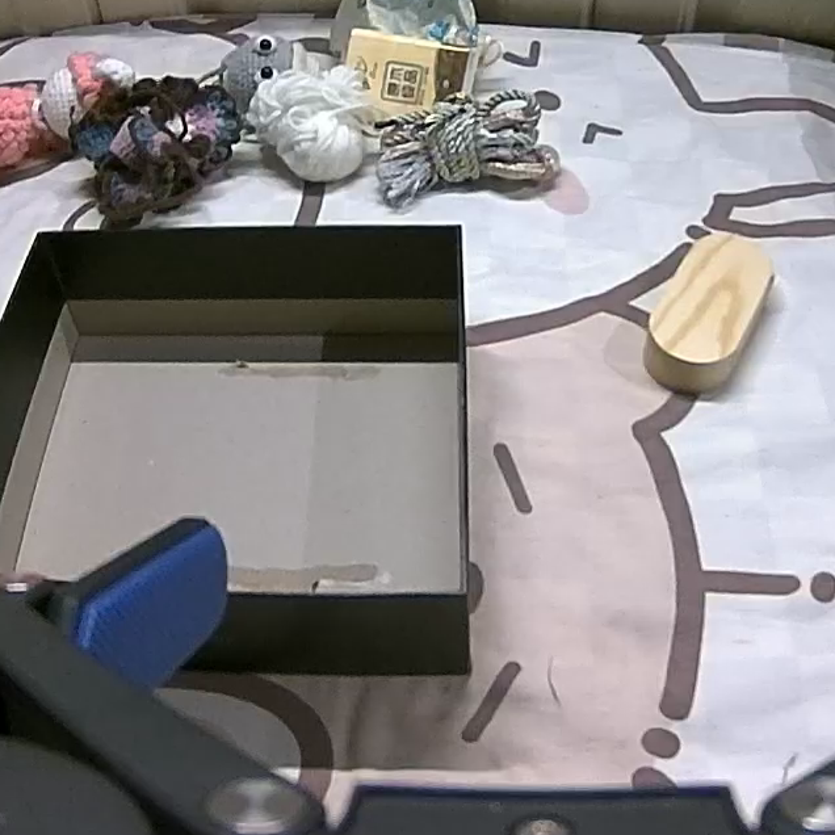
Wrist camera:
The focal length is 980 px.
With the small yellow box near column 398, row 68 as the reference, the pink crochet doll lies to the left in the picture.
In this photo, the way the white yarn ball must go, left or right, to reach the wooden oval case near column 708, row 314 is right.
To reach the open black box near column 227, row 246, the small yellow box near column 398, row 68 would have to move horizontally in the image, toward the left.
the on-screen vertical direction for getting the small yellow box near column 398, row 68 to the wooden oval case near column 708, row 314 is down
